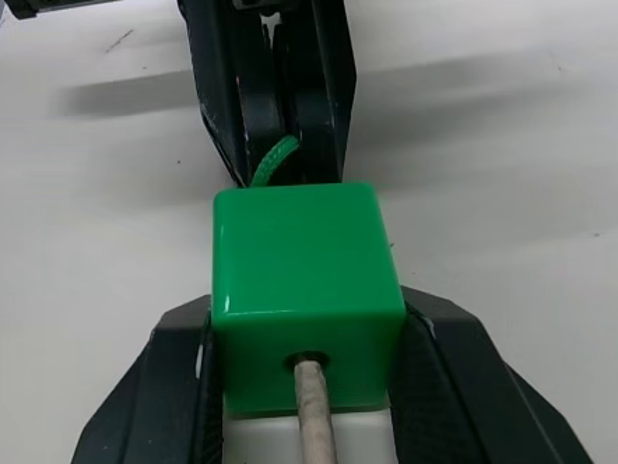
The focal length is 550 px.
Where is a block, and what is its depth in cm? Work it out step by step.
Position in the image: (305, 273)
Edge pixels: (211, 305), (400, 291)
Apparent size = sqrt((400 - 211)^2 + (305 - 291)^2) = 190 px
Physical size ≈ 2.8 cm
Depth = focal length * physical size / apparent size = 550 * 2.8 / 190 = 8.1 cm
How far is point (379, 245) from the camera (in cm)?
8.6
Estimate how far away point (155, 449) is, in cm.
6.2
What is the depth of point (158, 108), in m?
0.155
